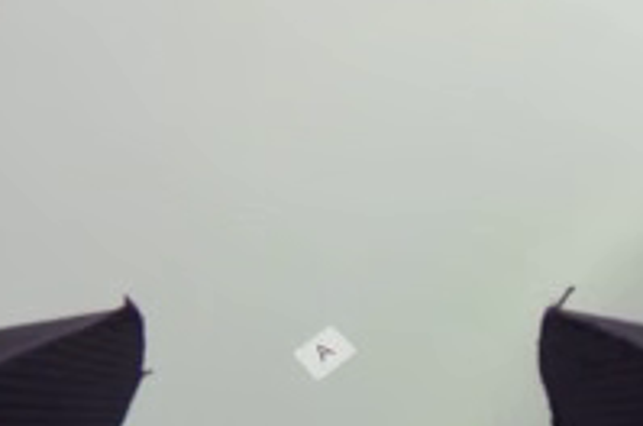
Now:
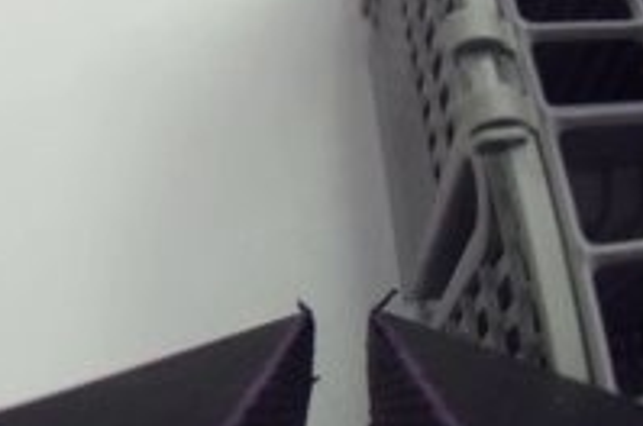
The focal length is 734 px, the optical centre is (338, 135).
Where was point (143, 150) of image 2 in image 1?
[509, 374]
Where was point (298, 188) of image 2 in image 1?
hidden
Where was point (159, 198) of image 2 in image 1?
[521, 419]
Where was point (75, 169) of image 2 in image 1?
[448, 382]
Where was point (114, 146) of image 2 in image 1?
[483, 367]
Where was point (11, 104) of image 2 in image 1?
[388, 312]
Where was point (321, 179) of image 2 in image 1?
out of view
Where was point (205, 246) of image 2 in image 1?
out of view
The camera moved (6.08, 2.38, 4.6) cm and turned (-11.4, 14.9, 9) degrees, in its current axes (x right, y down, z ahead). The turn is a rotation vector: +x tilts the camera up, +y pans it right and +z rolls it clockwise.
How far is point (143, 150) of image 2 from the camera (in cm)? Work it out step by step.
In image 1: (509, 374)
Lens distortion: too large to triangulate
Estimated depth ≈ 21.6 cm
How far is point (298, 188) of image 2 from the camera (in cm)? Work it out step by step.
In image 1: hidden, so can't triangulate
Estimated depth ≈ 21.0 cm
